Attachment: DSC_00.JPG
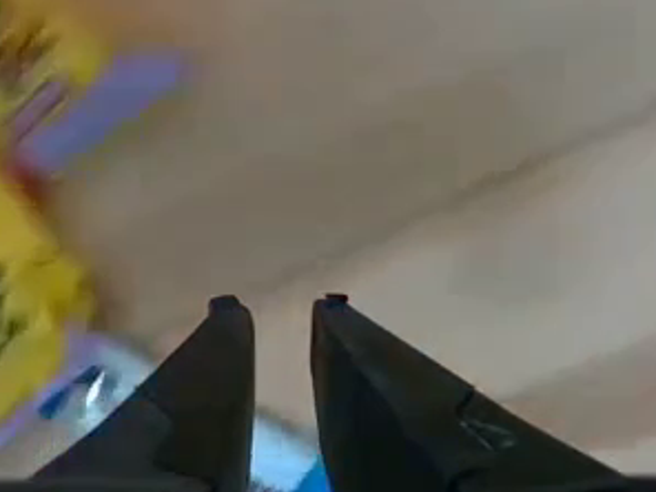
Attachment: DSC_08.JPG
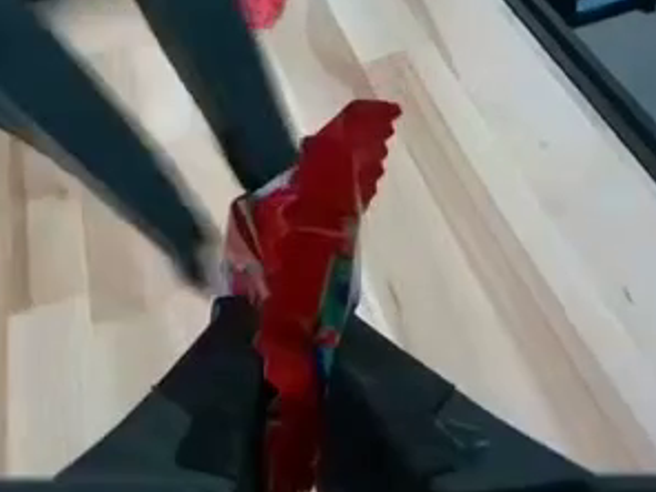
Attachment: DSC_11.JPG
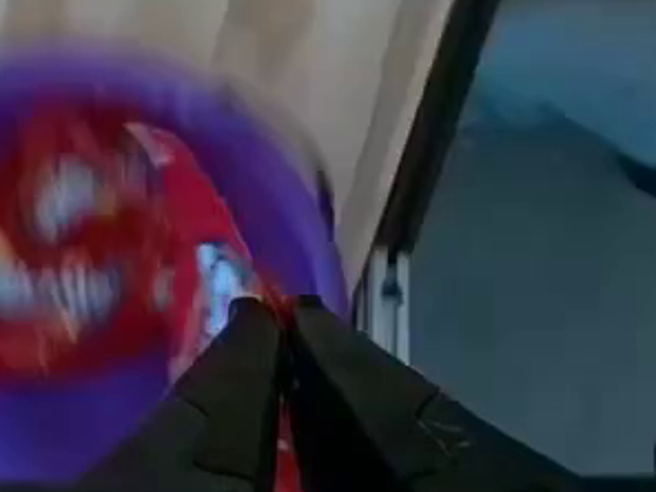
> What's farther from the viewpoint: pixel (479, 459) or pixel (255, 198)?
Pixel (255, 198)
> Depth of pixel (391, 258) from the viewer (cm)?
35.7 cm
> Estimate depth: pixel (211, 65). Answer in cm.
30.9 cm
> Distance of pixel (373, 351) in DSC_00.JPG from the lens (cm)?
8.8 cm
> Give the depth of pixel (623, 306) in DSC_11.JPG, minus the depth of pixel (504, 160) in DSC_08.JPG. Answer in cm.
81.6 cm
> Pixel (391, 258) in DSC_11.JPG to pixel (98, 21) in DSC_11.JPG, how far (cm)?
17.5 cm
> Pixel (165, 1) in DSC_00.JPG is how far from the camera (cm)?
17.9 cm
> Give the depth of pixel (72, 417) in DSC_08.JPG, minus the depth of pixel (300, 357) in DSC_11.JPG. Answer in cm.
22.0 cm
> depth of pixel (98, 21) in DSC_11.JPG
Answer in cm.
29.1 cm
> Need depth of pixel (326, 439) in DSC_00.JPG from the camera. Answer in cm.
9.9 cm
